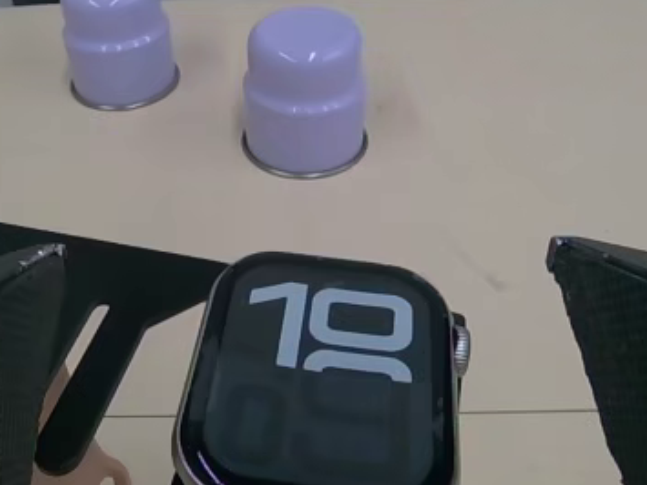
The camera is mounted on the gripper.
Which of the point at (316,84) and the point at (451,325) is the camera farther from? point at (316,84)
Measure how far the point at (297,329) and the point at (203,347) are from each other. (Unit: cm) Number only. 1.4
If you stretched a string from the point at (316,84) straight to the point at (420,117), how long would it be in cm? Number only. 10.3
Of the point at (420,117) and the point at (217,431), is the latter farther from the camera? no
